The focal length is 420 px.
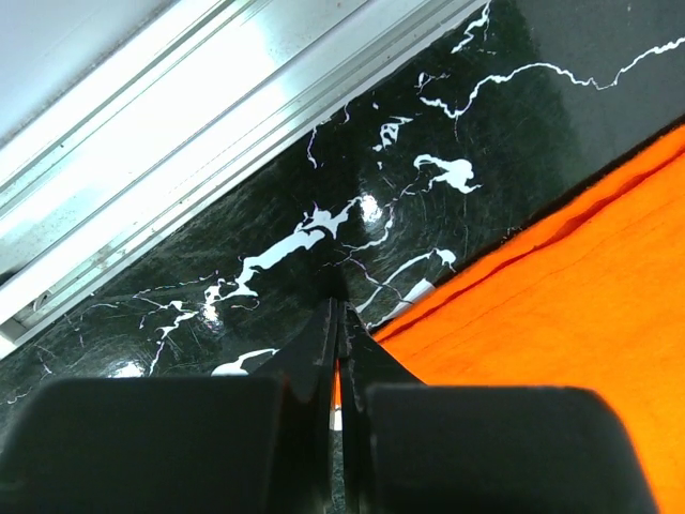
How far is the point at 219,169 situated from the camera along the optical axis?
0.426 ft

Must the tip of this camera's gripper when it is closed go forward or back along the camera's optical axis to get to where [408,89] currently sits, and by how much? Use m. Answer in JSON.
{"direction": "back", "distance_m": 0.025}

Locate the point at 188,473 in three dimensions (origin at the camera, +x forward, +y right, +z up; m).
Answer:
(0.034, -0.013, -0.018)

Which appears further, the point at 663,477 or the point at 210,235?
the point at 210,235

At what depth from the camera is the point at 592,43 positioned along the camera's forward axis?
125 millimetres

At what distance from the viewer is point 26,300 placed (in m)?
0.142

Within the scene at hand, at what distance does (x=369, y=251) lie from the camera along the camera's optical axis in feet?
0.475

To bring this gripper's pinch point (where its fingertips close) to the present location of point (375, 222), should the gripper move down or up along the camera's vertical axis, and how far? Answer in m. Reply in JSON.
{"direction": "up", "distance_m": 0.032}

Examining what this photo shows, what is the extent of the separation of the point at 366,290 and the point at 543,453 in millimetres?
121

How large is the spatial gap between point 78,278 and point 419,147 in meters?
0.122

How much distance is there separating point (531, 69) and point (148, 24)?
0.112 meters

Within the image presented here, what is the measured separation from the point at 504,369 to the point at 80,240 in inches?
6.49

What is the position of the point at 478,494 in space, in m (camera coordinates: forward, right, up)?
(0.033, 0.011, -0.019)

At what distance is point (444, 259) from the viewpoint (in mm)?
149

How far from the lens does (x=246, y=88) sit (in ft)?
0.405

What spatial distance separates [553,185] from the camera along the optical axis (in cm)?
14.2

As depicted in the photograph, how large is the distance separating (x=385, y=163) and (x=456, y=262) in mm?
45

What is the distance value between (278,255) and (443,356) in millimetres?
76

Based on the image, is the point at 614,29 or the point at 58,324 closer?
the point at 614,29

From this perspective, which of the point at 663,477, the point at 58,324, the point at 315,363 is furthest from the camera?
the point at 58,324

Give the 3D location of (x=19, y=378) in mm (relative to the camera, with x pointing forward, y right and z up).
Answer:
(152, -120, -43)

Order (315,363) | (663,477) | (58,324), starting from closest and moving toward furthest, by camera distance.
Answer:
(663,477)
(315,363)
(58,324)

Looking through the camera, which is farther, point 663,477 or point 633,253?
point 633,253

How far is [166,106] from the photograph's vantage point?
0.408 feet

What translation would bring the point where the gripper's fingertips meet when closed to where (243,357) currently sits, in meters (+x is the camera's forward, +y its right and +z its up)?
(0.008, -0.036, -0.017)

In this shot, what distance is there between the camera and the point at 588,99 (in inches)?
5.17

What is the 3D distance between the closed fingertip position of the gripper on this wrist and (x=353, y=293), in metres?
0.009
